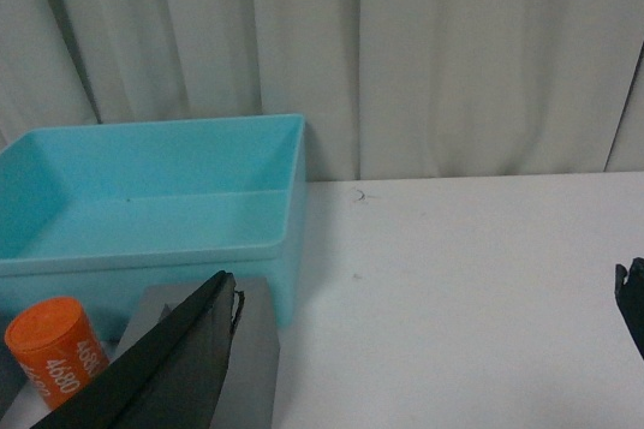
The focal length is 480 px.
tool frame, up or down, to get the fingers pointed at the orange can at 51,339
Down.
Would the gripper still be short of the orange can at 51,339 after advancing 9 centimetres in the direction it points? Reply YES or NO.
YES.
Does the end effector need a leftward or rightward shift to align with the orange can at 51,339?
Left.
